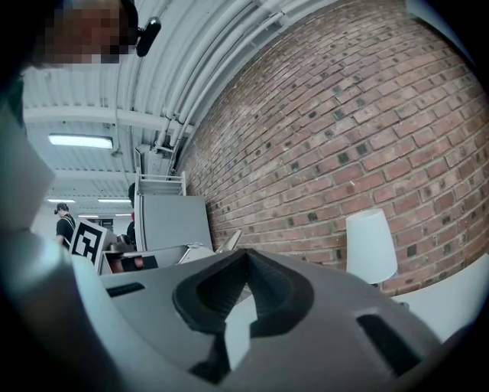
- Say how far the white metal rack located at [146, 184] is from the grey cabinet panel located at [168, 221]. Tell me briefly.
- Best guess: 85.4 cm.
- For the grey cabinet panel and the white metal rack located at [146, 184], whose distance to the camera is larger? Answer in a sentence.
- The white metal rack is farther.
